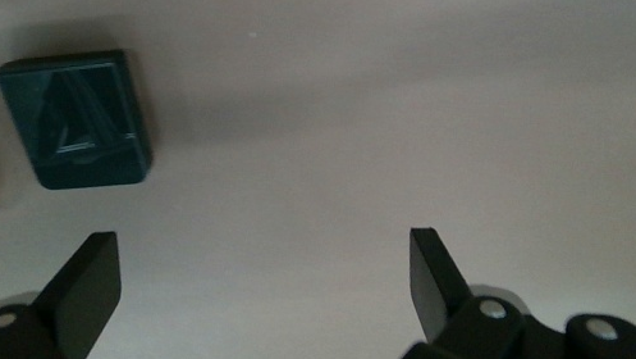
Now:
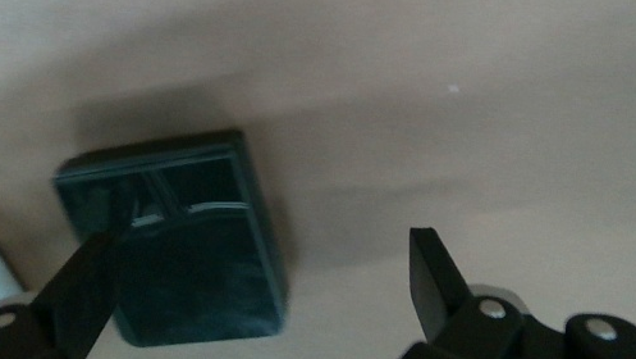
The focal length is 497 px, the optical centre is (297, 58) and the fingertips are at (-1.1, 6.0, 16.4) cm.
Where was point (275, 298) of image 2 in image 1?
[140, 157]
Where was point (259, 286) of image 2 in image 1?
[129, 149]
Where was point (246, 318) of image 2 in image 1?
[120, 170]
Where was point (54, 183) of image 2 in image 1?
out of view
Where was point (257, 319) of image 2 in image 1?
[128, 171]
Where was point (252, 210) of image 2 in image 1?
[126, 102]
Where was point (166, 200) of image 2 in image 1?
[85, 96]
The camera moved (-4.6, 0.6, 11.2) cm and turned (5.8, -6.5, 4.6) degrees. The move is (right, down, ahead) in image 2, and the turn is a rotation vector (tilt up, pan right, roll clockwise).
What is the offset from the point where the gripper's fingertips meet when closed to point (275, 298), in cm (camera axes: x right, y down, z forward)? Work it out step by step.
Same point in image 1: (140, 157)
Lens distortion: small
Without the rotation = (140, 157) rotated by (-5.8, 6.5, -4.6) degrees = (207, 217)
Parallax in y = 217 - 298 = -81 px
Pixels from centre = 217 - 58 = 159 px
Depth = (focal length * move down - pixels from centre * move ahead) / parallax = (497 * 0.6 - 159 * 11.2) / (-81) = (298.2 - 1780.8) / (-81) = -1482.6 / (-81) = 18.3 cm
Right of the camera = (x - centre x) * depth / focal length = (275 - 297) * 18.3 / 497 = -0.8 cm
Down from the camera = (y - centre y) * depth / focal length = (298 - 58) * 18.3 / 497 = 8.8 cm
From the fingertips = (right, down, depth) - fingertips = (-0.8, 8.8, 18.3) - (-1.1, 6.0, 16.4) = (0.3, 2.8, 1.9) cm
Between the fingers? no
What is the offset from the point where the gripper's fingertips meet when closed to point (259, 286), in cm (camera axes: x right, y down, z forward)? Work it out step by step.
Same point in image 1: (129, 149)
Lens distortion: small
Without the rotation = (129, 149) rotated by (-5.8, 6.5, -4.6) degrees = (196, 210)
Parallax in y = 210 - 286 = -76 px
Pixels from centre = 210 - 58 = 152 px
Depth = (focal length * move down - pixels from centre * move ahead) / parallax = (497 * 0.6 - 152 * 11.2) / (-76) = (298.2 - 1702.4) / (-76) = -1404.2 / (-76) = 18.5 cm
Right of the camera = (x - centre x) * depth / focal length = (259 - 297) * 18.5 / 497 = -1.4 cm
Down from the camera = (y - centre y) * depth / focal length = (286 - 58) * 18.5 / 497 = 8.5 cm
From the fingertips = (right, down, depth) - fingertips = (-1.4, 8.5, 18.5) - (-1.1, 6.0, 16.4) = (-0.3, 2.5, 2.1) cm
Between the fingers? no
